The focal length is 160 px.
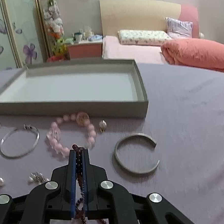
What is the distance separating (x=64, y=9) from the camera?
181.0 centimetres

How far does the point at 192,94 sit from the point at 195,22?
7.396ft

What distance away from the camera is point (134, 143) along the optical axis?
224mm

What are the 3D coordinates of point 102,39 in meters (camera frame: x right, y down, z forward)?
(-0.087, -0.956, 1.914)

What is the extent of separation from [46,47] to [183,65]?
6.361 ft

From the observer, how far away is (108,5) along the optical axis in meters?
1.775

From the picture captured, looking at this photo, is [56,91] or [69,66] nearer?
[56,91]

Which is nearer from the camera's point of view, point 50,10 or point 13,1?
point 13,1

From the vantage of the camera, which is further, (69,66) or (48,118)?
(69,66)

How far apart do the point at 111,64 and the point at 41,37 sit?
2.049 m

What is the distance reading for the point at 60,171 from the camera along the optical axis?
0.283ft

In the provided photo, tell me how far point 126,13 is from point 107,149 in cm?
215.0

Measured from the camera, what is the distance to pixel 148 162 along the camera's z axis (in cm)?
19.8

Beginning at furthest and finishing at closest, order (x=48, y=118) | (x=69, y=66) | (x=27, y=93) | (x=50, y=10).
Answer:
(x=50, y=10) > (x=69, y=66) > (x=27, y=93) > (x=48, y=118)

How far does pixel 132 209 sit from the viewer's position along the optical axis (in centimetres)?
5.9

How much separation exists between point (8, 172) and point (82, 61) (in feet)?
1.114

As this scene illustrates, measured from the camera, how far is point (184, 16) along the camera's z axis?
179.2 centimetres

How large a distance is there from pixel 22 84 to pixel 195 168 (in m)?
0.445

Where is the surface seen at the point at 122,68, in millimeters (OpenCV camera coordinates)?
(31, -116, 413)

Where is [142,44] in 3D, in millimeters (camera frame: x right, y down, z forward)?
(385, -780, 1691)

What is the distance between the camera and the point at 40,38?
6.269 ft

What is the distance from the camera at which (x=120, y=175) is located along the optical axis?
0.184 m

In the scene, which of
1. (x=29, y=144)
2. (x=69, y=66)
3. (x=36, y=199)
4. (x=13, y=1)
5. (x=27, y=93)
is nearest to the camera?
(x=36, y=199)
